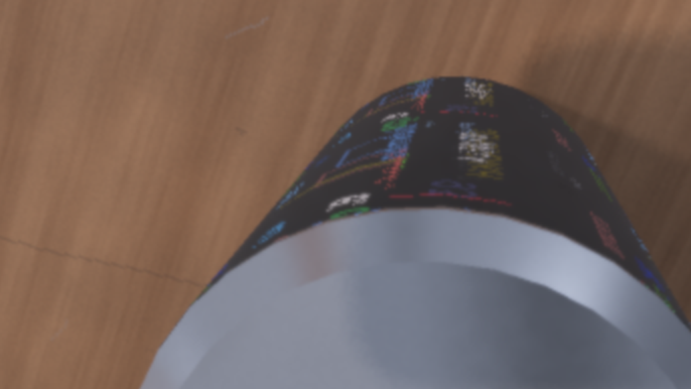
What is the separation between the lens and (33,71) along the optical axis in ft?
0.72

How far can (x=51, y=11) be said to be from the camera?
0.705 ft

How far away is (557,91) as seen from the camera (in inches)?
8.05

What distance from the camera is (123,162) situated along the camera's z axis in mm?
221

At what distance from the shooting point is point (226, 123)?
0.22m

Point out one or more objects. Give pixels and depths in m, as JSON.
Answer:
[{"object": "can", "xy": [440, 381], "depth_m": 0.092}]

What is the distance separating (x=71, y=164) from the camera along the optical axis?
22.3 cm

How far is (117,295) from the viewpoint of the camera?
0.750 ft

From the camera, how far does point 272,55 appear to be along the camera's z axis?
0.691 ft
